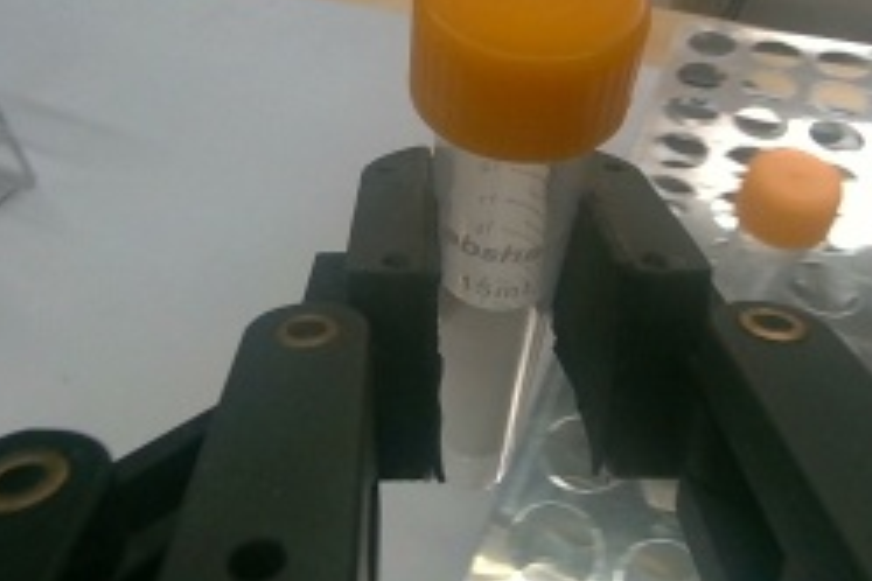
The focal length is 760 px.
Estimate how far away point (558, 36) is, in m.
0.062
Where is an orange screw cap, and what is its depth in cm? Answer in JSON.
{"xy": [530, 1], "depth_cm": 6.4}
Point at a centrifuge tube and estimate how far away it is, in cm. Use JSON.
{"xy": [789, 194], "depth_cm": 15.1}
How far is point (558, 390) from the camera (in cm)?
18.7
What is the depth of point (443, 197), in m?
0.083
